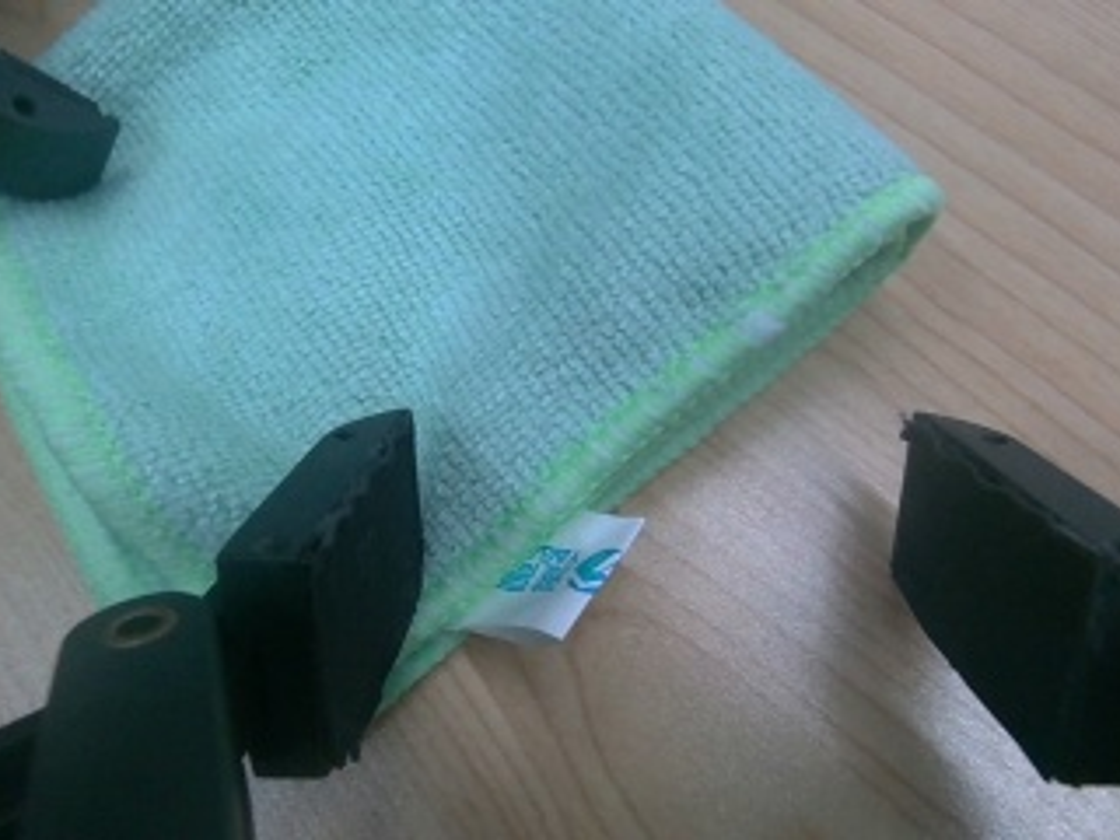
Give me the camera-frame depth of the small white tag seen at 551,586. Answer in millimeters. 86 mm
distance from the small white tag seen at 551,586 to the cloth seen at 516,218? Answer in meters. 0.055 m
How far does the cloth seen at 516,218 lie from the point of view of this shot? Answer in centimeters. 11.2 cm
